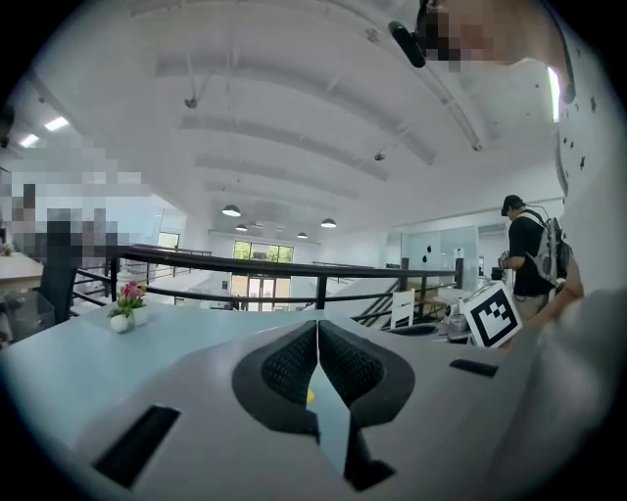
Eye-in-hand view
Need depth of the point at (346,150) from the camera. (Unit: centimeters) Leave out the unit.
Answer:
290.2
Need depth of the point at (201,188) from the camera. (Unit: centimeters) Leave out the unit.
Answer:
374.3
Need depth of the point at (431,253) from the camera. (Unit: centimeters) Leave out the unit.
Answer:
387.3
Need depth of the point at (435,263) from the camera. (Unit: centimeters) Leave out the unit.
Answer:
371.5
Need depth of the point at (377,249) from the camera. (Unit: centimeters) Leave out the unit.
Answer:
421.2
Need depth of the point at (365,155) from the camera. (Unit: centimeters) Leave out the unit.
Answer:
293.8
